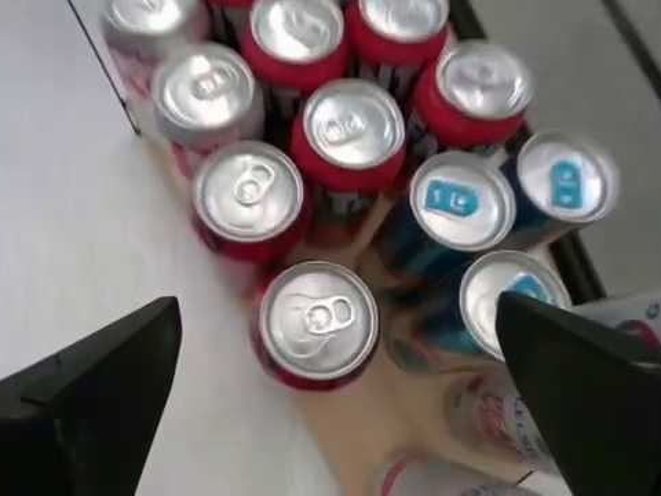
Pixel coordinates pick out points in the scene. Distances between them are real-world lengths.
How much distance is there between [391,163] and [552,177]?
0.278ft

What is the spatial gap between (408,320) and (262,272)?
0.101 metres

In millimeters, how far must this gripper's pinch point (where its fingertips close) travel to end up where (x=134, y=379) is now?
49

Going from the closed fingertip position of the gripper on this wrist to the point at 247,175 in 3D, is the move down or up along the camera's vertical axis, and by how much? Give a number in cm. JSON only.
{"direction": "up", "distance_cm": 5.5}

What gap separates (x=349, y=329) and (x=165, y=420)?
207 millimetres

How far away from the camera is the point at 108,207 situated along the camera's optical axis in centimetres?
38.5

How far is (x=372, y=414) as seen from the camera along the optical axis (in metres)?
0.319

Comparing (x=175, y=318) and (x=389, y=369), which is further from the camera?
(x=389, y=369)

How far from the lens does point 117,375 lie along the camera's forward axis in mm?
72

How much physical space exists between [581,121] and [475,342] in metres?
1.602

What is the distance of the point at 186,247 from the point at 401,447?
23.4cm

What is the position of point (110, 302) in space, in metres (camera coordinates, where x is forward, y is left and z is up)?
(0.360, 0.183, -0.045)

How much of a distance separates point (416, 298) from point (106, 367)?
22.5cm

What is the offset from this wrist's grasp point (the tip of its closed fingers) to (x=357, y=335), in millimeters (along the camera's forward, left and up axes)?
(106, -11, -23)

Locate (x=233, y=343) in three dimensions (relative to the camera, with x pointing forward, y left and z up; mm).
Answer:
(364, 80, -79)

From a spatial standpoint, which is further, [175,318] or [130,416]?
[175,318]

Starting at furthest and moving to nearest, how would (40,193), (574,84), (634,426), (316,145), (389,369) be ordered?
(574,84)
(40,193)
(389,369)
(316,145)
(634,426)

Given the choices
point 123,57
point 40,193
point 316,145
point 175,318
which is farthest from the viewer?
point 40,193

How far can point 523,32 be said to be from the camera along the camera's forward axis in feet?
5.373

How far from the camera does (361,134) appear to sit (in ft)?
0.804

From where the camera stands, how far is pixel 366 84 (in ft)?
0.840

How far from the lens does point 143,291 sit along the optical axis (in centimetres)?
36.7

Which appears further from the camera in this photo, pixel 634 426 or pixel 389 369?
pixel 389 369

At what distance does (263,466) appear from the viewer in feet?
1.109

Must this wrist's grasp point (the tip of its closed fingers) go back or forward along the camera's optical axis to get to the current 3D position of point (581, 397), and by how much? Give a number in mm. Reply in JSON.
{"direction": "back", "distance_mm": 25}

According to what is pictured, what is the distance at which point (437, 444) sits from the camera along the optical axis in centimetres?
32.1

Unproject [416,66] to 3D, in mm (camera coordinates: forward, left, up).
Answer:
(277, -52, 110)
